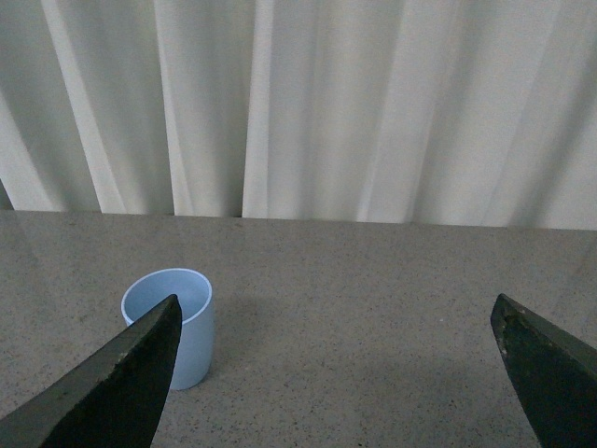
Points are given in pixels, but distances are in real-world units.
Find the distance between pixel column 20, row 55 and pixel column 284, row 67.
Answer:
38.7 cm
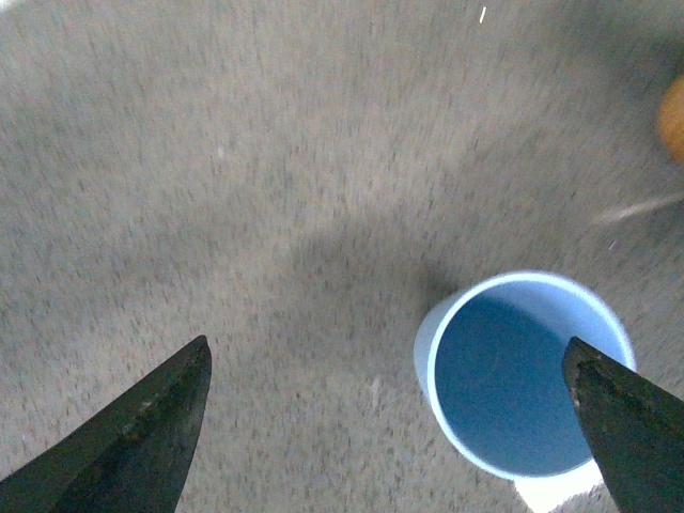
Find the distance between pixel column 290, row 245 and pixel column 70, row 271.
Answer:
14.4 cm
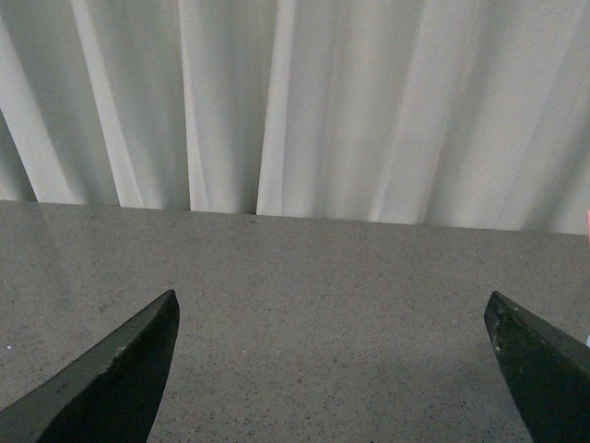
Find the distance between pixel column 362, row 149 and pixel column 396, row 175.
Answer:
7.1 cm
